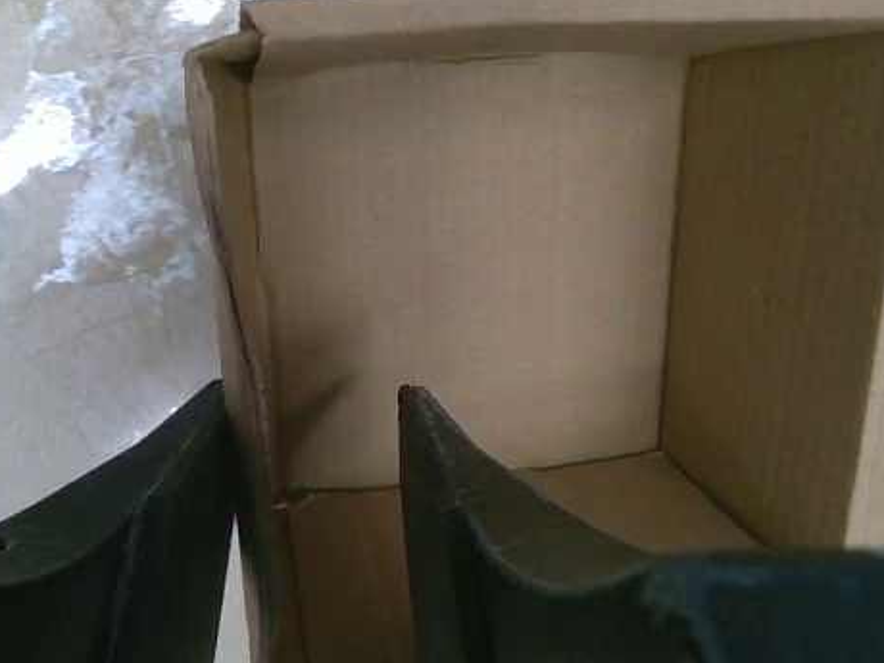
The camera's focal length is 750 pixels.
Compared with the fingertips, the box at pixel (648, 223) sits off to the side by 7.5 cm right.
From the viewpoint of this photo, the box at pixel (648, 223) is 17.2 cm away.
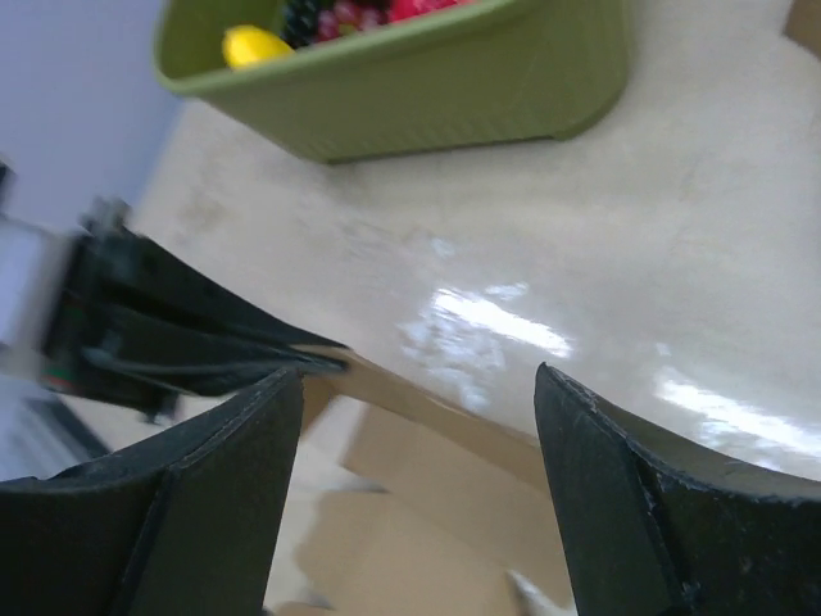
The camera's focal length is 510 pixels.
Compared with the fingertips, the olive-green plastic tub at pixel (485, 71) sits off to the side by 4.1 cm right.
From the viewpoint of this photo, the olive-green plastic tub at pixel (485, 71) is 31.0 cm away.
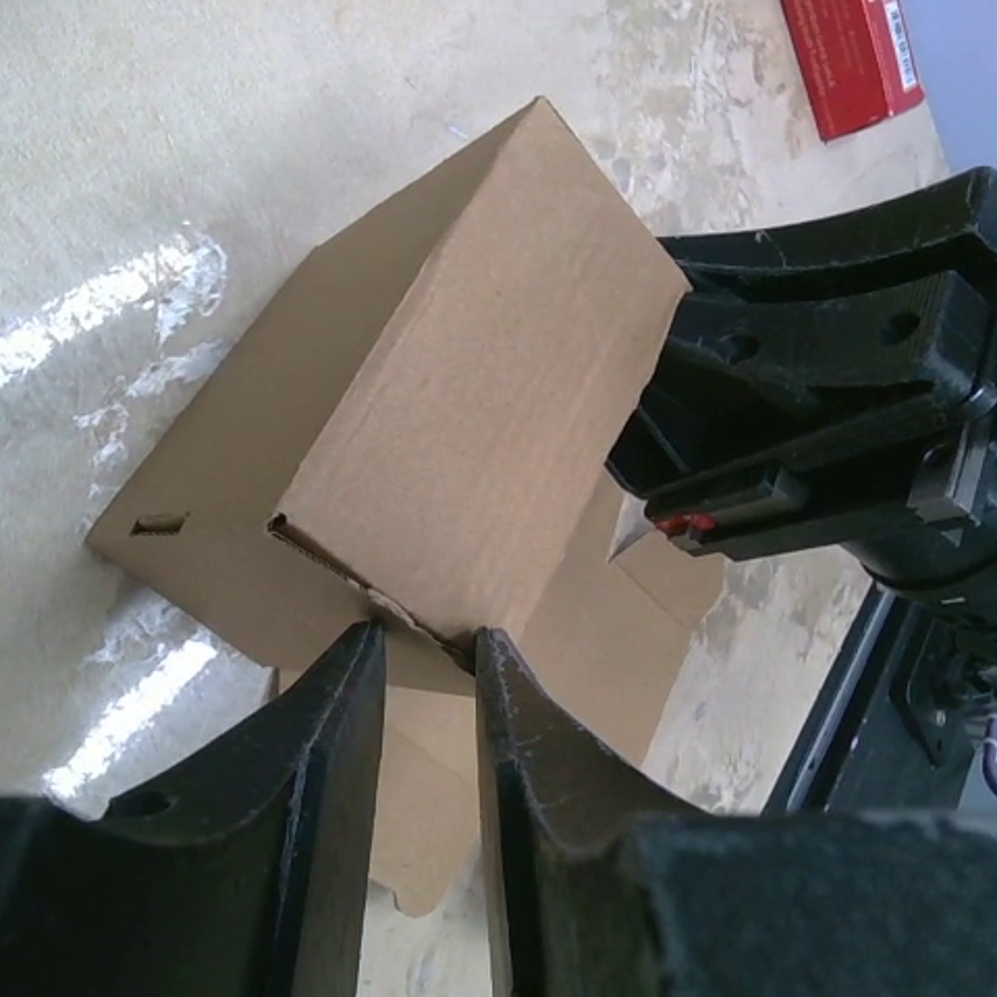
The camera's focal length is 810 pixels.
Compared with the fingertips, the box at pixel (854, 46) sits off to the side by 21.2 cm right.
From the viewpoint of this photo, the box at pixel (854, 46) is 42.0 cm away.
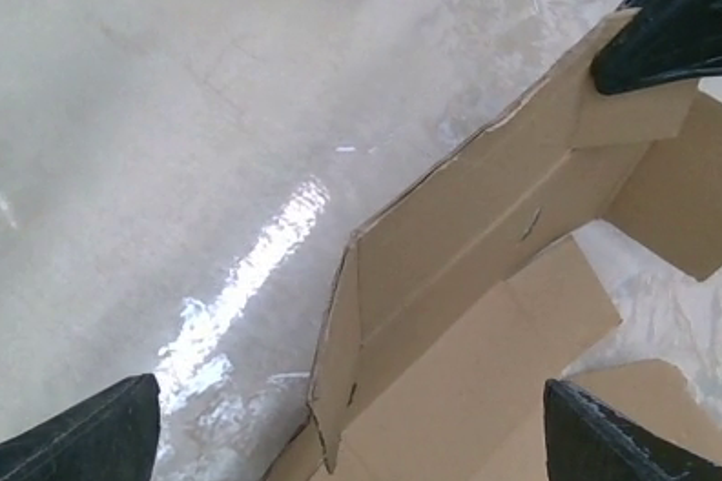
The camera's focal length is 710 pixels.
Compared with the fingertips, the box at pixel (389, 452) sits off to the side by 1.0 cm right.
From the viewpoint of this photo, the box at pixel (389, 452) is 31.6 cm away.
